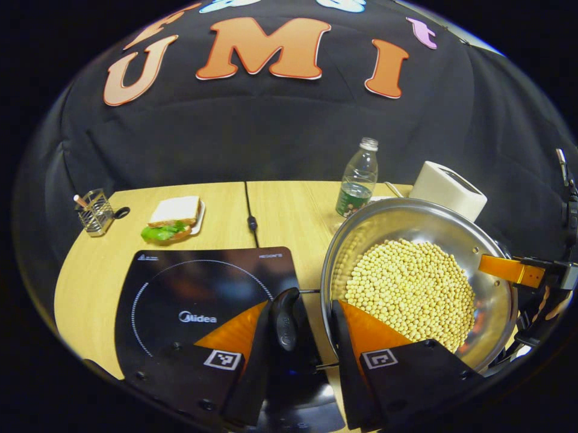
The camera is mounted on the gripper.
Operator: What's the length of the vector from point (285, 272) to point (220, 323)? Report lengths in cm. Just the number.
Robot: 12.3
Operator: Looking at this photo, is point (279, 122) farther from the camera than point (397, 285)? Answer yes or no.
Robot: yes
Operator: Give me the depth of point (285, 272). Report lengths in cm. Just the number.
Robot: 26.4
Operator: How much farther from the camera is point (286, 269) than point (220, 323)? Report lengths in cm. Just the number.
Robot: 8.5
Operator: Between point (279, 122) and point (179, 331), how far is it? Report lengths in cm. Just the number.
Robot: 58.9
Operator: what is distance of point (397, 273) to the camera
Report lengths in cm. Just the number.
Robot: 20.1
